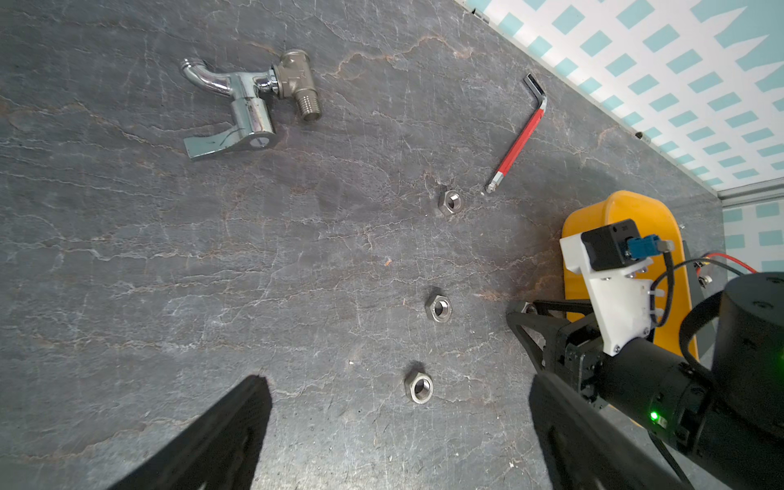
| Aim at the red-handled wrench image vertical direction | up |
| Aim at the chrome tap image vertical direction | up |
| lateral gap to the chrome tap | 9.1 cm left |
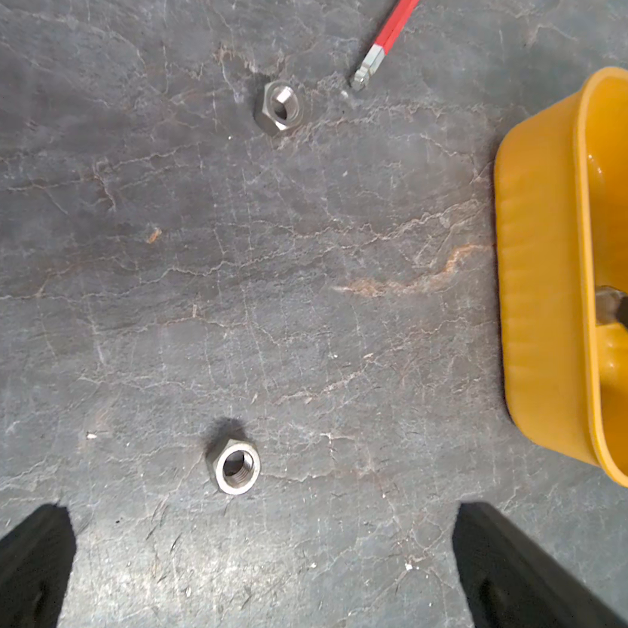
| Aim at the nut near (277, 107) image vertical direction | up |
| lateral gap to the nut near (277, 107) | 1.2 cm right |
